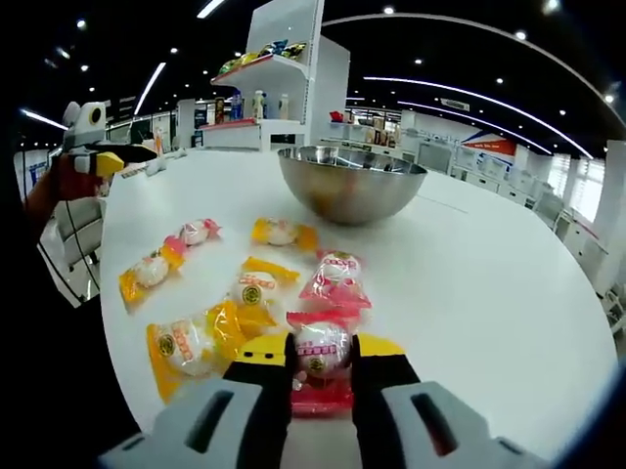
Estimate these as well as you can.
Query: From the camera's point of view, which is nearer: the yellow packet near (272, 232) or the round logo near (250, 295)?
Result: the round logo
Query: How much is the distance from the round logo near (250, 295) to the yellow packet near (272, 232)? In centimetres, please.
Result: 9.0 centimetres
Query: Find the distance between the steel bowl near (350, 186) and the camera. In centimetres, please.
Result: 18.9 centimetres
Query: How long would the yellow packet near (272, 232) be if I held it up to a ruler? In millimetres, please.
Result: 73 millimetres
